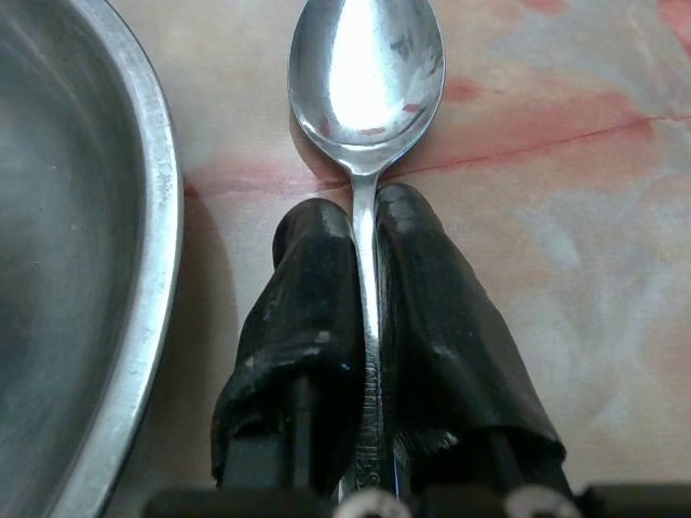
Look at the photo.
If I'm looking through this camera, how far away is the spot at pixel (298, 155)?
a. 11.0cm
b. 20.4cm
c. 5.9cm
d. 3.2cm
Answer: a.
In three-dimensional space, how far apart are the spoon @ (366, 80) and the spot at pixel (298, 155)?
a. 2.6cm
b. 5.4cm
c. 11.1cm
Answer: a.
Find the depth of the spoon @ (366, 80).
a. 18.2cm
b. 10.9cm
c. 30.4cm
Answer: b.
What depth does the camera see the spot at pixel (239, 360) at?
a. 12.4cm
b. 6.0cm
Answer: b.
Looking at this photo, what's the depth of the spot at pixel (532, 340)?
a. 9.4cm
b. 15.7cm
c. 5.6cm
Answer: a.
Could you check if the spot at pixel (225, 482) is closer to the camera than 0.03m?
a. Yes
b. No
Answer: b.
